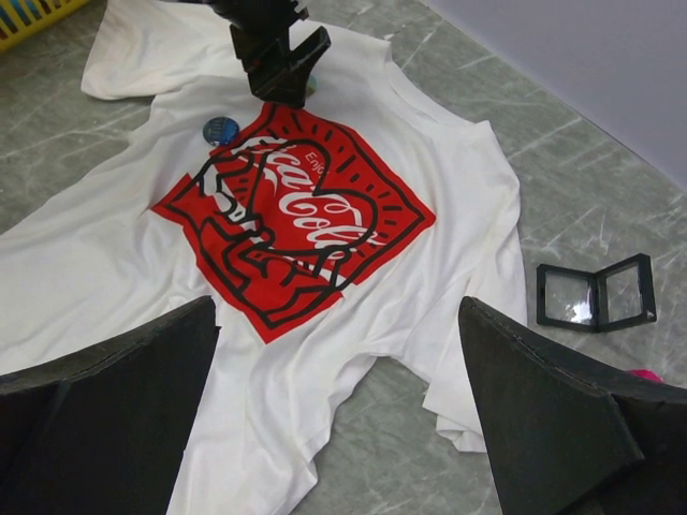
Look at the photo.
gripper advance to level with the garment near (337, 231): 245 millimeters.
